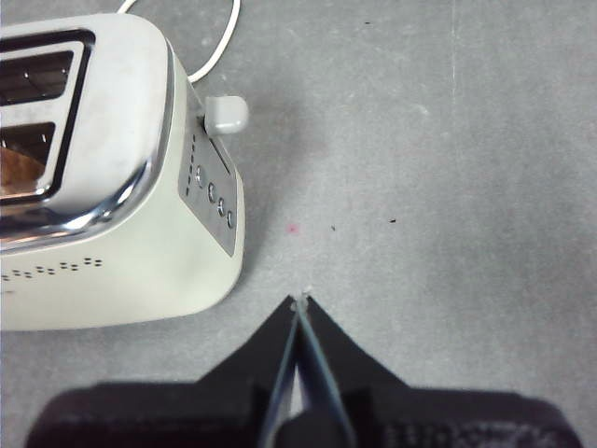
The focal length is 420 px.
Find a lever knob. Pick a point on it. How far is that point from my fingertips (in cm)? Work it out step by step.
Where the fingertips would meet: at (305, 303), depth: about 13.4 cm
Lever knob: at (226, 114), depth: about 27.6 cm
Forward = object depth - fingertip depth = 27.6 - 13.4 = 14.2 cm
Right of the fingertips: about -5.2 cm
Down from the fingertips: about -9.7 cm
Straight-line distance = sqrt(forward^2 + right^2 + down^2) = sqrt(14.2^2 + (-5.2)^2 + (-9.7)^2) = 18.0 cm
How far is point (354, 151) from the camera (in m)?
0.406
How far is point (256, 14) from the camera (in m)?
0.505
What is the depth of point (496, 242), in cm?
35.1
